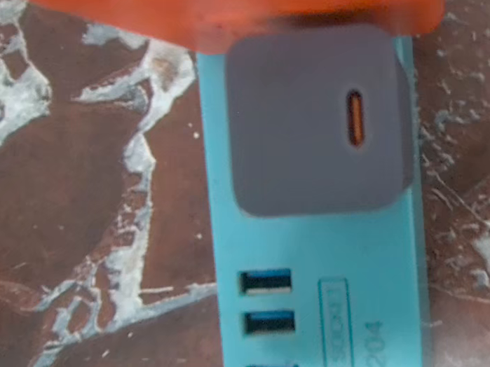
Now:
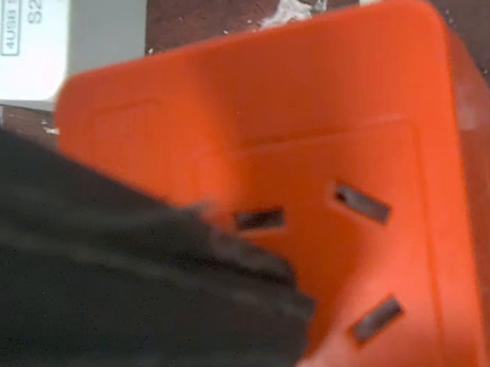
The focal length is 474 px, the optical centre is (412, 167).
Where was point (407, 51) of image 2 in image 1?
moved
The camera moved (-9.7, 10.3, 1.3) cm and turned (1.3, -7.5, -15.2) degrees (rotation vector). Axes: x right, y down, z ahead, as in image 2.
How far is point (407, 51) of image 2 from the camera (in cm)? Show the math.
Same point in image 1: it moved, so can't triangulate
Depth: about 5.7 cm
